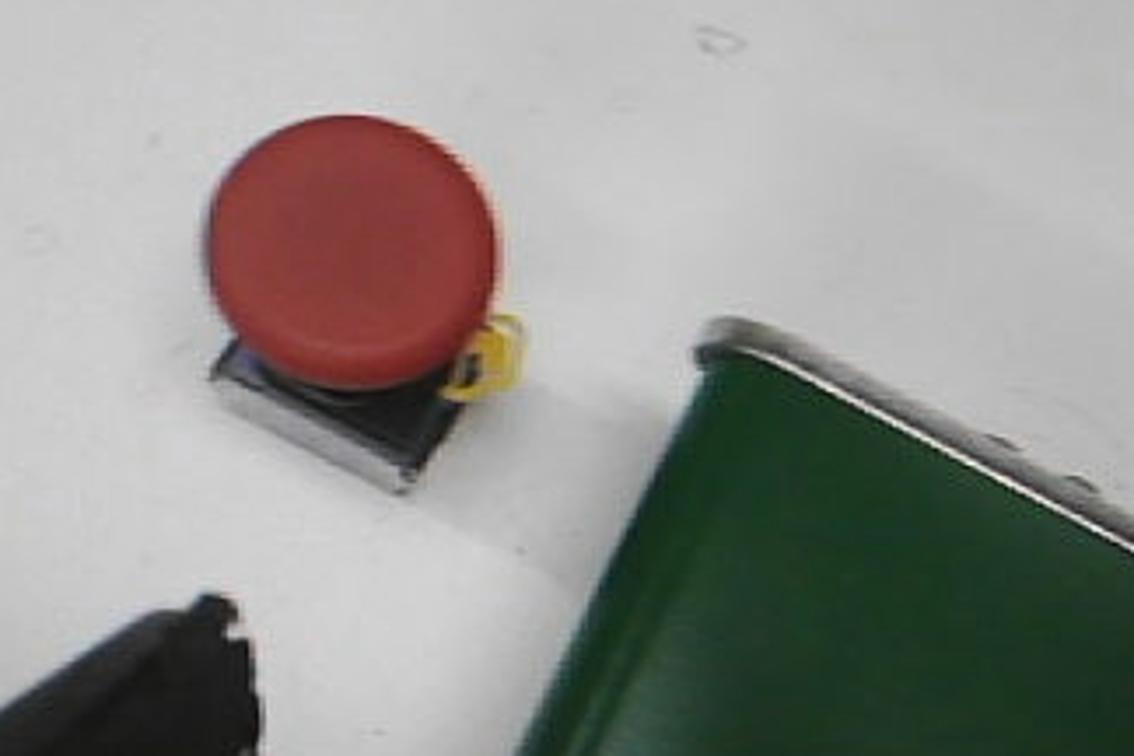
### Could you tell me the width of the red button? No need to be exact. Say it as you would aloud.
Four centimetres

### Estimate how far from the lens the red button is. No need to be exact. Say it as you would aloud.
Twenty-three centimetres

